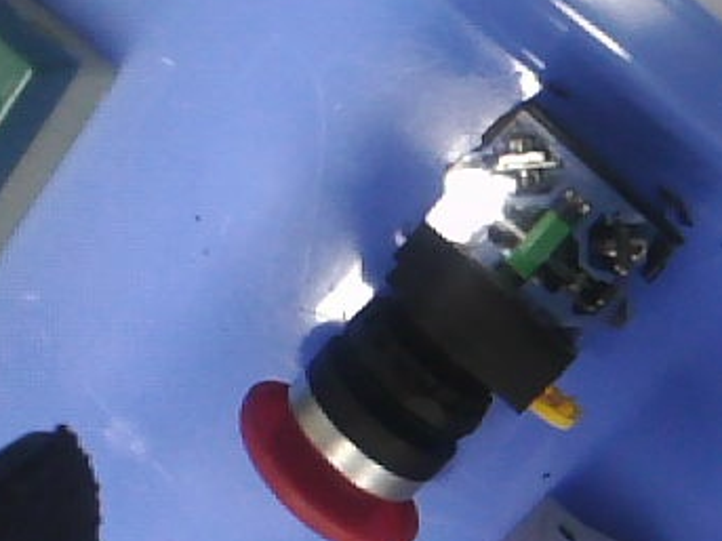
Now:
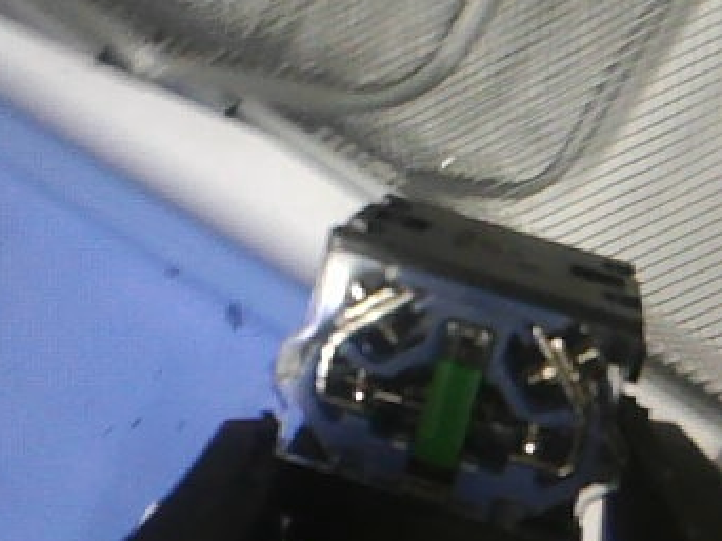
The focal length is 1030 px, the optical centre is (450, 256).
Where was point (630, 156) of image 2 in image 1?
out of view
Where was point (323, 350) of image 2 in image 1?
moved
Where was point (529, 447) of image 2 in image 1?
moved
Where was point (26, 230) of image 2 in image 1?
out of view
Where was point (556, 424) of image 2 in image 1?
moved
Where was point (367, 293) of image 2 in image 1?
moved
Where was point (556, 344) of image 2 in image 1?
moved
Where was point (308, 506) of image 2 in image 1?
on the gripper
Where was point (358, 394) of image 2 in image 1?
moved
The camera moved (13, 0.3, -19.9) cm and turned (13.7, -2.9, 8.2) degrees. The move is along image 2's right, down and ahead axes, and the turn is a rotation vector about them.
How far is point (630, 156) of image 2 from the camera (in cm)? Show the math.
In image 1: out of view, so can't triangulate
Estimated depth ≈ 36.2 cm
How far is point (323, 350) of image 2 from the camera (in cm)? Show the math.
In image 1: it moved, so can't triangulate
Estimated depth ≈ 11.0 cm
